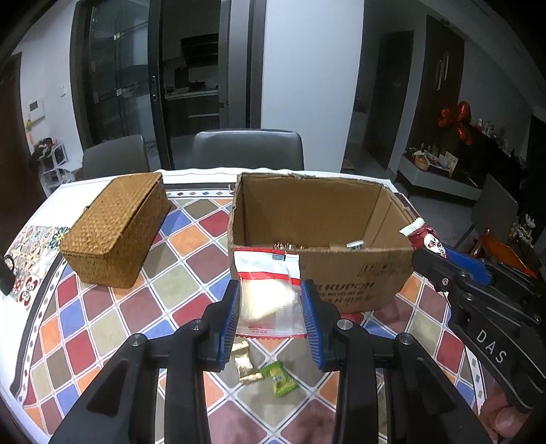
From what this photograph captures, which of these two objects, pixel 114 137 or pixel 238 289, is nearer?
pixel 238 289

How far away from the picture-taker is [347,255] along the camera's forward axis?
18.8 cm

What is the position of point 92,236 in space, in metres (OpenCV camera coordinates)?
(-0.301, 0.007, 0.260)

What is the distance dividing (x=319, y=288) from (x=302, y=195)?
0.476ft

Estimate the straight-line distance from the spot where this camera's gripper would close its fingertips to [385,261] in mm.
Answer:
138

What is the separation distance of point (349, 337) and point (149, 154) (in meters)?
1.822

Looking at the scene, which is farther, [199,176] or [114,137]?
[114,137]

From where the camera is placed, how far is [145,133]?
1.300m

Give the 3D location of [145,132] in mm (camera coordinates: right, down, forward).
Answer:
(-972, -782, 1293)

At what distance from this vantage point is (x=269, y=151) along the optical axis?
64.0 cm

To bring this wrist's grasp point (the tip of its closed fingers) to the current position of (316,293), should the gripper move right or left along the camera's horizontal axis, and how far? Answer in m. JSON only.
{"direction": "right", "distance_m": 0.024}

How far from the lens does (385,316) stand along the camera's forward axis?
0.286m

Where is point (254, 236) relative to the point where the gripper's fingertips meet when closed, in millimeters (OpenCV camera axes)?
(-28, -27, 235)

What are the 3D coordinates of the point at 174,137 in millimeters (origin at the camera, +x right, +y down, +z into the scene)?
(-1575, -1567, 2955)

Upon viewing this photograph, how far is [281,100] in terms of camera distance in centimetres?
110.7

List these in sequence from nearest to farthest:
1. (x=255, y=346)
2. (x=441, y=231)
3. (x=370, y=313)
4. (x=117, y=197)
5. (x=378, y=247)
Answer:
(x=255, y=346) → (x=370, y=313) → (x=378, y=247) → (x=117, y=197) → (x=441, y=231)

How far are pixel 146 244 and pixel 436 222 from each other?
7.924 feet

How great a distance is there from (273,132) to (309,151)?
795mm

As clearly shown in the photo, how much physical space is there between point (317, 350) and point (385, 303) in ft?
0.869

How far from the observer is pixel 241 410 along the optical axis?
0.610 ft

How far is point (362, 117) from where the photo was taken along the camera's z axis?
2.824 m

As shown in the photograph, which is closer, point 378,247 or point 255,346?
point 255,346

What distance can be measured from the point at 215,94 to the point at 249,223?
121.99 inches

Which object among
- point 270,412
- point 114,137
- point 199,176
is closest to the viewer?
point 270,412

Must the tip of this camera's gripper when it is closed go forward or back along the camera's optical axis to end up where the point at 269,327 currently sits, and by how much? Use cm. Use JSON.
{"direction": "back", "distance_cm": 2.4}

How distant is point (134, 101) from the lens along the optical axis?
3.612ft

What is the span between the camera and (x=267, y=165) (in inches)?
25.67
